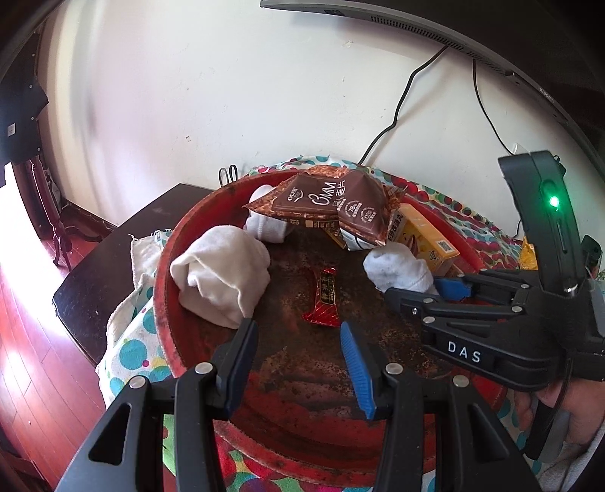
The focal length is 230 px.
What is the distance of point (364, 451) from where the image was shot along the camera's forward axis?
10.5 centimetres

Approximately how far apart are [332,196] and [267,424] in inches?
6.62

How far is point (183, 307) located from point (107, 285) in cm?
31.4

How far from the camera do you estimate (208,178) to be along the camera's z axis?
1.862 feet

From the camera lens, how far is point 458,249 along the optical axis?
239 millimetres

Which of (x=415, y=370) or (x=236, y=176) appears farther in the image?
(x=236, y=176)

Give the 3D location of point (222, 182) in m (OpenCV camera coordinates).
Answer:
(-0.198, -0.204, 0.560)

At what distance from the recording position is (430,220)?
10.66 inches

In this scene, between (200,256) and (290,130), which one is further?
(290,130)

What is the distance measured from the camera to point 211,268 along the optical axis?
0.131 metres

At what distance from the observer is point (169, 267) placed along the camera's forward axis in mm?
142

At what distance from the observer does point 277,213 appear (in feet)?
0.571

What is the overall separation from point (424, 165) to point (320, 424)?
450 millimetres

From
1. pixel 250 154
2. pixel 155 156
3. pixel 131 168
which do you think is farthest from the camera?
pixel 131 168

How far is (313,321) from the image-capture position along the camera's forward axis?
15.9 centimetres

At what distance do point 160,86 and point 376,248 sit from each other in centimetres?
68.8

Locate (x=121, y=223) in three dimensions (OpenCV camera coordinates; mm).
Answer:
(-879, -188, 896)

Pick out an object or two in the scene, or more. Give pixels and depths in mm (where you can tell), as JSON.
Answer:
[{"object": "red basin", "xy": [166, 273], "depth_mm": 137}, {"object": "monitor", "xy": [492, 45]}, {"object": "red candy bar", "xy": [322, 299], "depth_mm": 164}, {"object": "rolled white sock", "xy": [401, 269], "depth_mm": 165}, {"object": "dark table", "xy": [114, 257], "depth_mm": 362}, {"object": "yellow box", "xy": [424, 235], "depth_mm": 198}]
